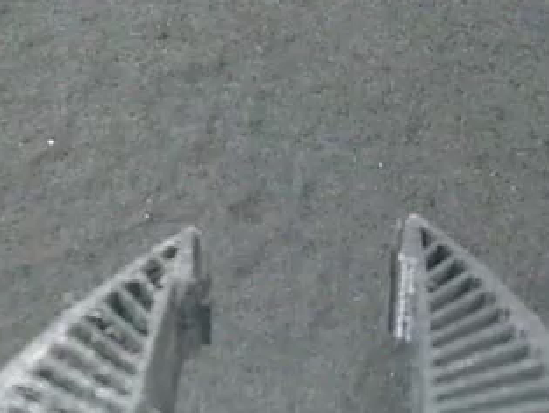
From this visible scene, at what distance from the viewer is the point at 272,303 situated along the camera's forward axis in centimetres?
18.1

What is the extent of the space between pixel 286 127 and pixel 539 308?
7.3 cm

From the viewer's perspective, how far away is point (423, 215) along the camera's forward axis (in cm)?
18.8

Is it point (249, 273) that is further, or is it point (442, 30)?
point (442, 30)

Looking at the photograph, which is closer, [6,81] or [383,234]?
[383,234]

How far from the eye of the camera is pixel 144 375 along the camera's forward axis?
103 mm

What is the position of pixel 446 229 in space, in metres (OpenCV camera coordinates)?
(0.040, 0.005, 0.186)

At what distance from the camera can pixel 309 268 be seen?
0.184 meters

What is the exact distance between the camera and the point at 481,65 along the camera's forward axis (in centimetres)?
20.4

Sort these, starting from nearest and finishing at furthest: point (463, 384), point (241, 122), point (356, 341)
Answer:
point (463, 384) → point (356, 341) → point (241, 122)

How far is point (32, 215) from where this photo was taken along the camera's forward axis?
0.194 m

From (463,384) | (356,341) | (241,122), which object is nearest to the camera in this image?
(463,384)

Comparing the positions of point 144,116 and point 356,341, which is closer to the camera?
point 356,341

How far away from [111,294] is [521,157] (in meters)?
0.115

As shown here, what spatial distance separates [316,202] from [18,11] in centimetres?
10.2

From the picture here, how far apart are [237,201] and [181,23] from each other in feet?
0.186

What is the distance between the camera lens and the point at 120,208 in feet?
0.634

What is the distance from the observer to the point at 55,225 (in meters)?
0.193

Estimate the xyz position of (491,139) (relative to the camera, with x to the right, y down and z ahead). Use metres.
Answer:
(0.054, -0.016, 0.195)

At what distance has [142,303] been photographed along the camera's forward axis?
11.8cm

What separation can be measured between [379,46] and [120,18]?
2.83 inches

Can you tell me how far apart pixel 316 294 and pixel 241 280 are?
0.018 m

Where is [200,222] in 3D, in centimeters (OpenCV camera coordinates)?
(-1.8, 0.4, 19.0)
